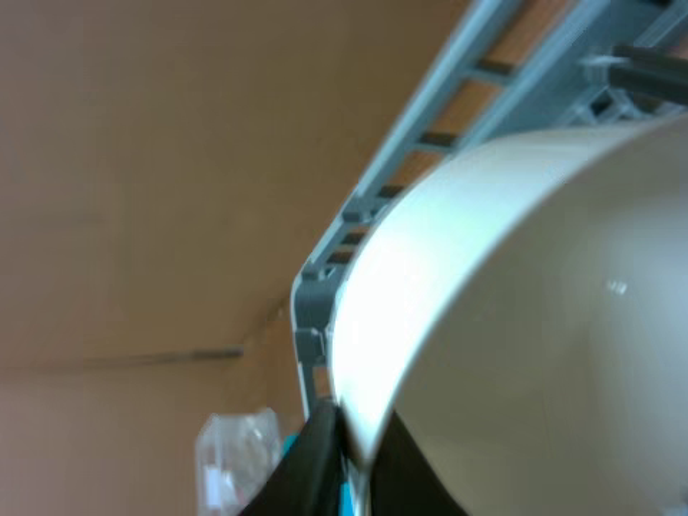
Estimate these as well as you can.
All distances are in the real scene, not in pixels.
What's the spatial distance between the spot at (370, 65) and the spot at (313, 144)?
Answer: As the crow flies, the spot at (370, 65) to the spot at (313, 144) is 9.4 cm.
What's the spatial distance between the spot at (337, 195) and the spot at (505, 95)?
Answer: As the crow flies, the spot at (337, 195) to the spot at (505, 95) is 27.6 cm.
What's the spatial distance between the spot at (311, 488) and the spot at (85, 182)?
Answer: As the crow flies, the spot at (311, 488) to the spot at (85, 182) is 40.9 cm.
